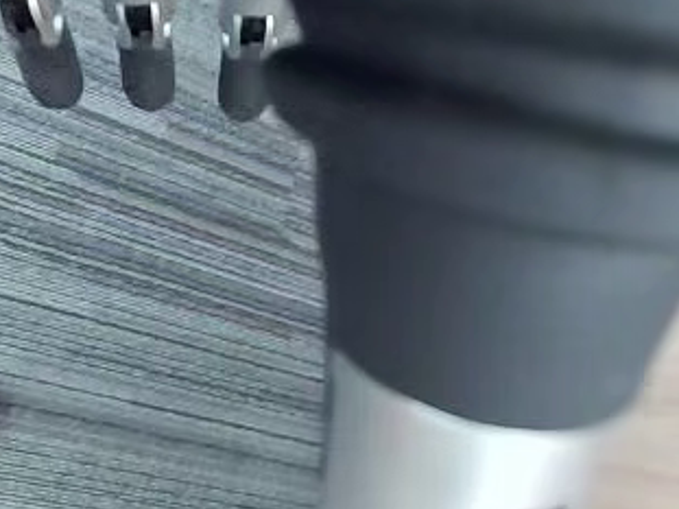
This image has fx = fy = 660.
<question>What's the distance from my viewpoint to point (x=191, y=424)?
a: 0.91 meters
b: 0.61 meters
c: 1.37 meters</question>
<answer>b</answer>
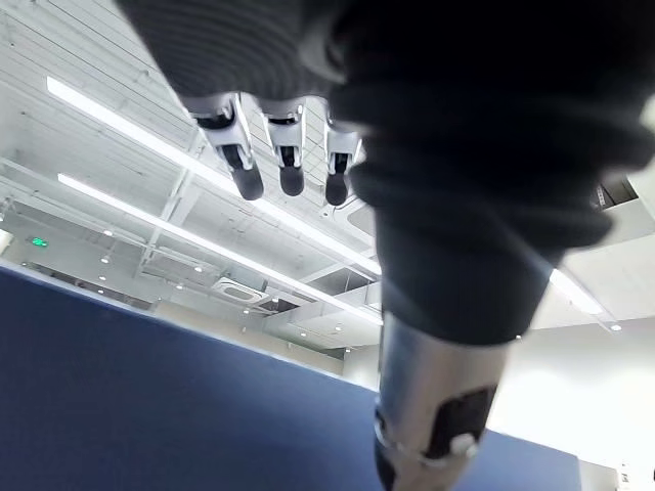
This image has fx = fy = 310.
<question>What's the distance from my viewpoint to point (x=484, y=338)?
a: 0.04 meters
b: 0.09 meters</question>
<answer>b</answer>
